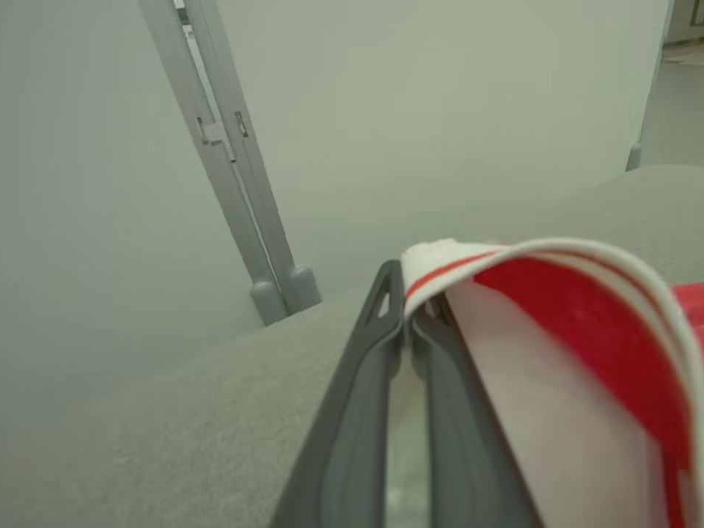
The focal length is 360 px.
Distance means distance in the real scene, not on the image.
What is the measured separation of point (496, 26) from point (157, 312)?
0.704 m

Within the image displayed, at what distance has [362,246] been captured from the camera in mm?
654

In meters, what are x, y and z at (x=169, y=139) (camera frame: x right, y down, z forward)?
(-0.227, -0.156, 0.467)

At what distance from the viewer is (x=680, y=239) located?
312 millimetres

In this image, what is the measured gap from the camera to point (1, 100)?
0.391 metres

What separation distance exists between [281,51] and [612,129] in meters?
0.793

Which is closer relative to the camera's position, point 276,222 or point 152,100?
point 152,100

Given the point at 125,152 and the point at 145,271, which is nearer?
the point at 125,152

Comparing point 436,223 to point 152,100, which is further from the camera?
point 436,223

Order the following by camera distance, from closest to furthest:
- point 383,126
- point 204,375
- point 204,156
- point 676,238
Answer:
point 204,375 < point 676,238 < point 204,156 < point 383,126

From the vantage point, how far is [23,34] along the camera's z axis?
37.2cm

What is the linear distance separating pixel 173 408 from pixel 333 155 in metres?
0.407

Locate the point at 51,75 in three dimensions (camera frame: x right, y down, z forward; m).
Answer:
(-0.319, -0.201, 0.397)

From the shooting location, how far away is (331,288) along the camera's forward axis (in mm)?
669

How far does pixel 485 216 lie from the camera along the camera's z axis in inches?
29.29

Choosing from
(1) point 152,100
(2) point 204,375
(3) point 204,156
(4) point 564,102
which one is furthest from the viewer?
(4) point 564,102

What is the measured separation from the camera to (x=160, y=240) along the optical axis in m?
0.521

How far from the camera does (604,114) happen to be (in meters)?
0.749

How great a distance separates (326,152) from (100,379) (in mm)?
485

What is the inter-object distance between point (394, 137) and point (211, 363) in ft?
1.441

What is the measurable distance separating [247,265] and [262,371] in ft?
1.099

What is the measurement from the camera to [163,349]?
23.56 inches

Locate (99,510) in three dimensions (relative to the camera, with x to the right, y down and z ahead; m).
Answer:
(-0.138, 0.136, 0.208)
